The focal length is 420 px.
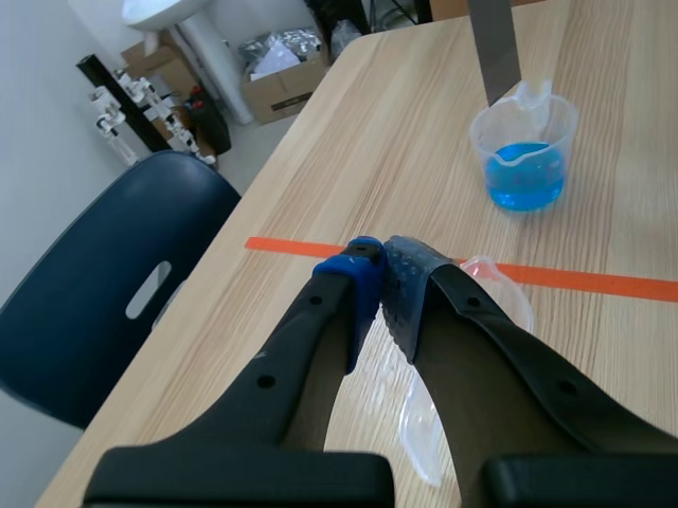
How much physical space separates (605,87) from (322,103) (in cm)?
42.7

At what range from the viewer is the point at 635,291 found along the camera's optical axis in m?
0.340

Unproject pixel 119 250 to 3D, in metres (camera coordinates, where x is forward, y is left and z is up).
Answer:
(0.651, 0.351, 0.018)

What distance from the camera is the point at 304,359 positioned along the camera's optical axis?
0.074 m

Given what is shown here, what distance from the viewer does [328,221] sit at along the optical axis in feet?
1.740

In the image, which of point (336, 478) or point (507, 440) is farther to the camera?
point (507, 440)

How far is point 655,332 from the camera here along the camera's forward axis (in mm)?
316

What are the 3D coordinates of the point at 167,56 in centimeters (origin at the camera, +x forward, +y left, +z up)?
(223.2, 94.4, 111.0)

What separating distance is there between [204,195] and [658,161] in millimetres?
634

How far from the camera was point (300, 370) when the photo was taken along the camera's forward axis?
7.1 centimetres

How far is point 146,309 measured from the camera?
0.685m

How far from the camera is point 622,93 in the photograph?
485 millimetres

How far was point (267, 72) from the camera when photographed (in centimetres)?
220.8

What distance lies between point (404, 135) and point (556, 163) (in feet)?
0.826

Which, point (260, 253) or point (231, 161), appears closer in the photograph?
point (260, 253)

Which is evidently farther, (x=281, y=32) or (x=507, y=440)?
(x=281, y=32)

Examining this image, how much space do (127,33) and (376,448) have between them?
8.634ft

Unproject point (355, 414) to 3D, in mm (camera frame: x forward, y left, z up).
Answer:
(361, -11, -133)

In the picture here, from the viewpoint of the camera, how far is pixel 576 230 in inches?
15.55

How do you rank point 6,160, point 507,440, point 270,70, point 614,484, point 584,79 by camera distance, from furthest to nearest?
point 270,70 → point 6,160 → point 584,79 → point 507,440 → point 614,484

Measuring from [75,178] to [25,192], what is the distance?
0.780 ft

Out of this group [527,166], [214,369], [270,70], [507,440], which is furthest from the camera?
[270,70]

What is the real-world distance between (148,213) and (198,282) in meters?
0.209
